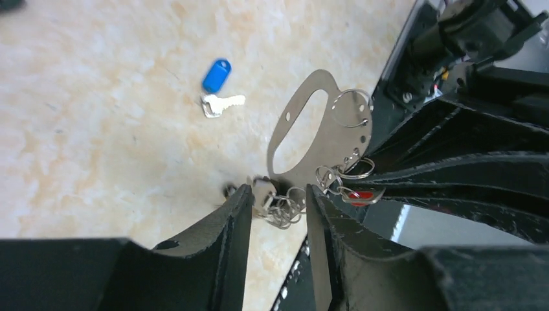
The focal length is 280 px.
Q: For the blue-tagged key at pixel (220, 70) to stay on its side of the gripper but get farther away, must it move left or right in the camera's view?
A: left
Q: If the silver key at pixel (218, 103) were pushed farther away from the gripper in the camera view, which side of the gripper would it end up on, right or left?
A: left
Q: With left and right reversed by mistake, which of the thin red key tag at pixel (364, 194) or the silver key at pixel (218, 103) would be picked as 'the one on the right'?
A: the silver key
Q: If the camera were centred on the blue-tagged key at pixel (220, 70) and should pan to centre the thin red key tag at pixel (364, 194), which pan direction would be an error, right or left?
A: left
